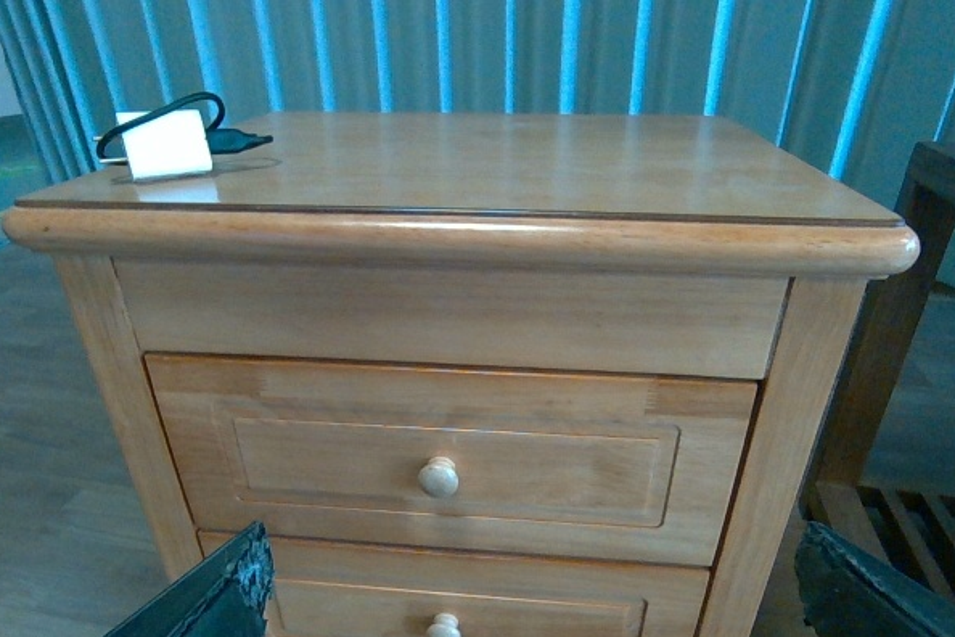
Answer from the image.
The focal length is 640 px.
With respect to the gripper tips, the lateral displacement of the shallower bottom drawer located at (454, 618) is 2.0 centimetres left.
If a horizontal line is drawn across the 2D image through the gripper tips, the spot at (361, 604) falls below it.
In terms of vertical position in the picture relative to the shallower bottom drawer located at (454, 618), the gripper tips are further up.
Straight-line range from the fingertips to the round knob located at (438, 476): 29.8 centimetres.
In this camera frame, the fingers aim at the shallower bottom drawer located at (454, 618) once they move down.
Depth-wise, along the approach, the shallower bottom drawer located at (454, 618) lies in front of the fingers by 26.3 centimetres.
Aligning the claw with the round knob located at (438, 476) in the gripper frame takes 2.8 centimetres left and 17.3 centimetres down.
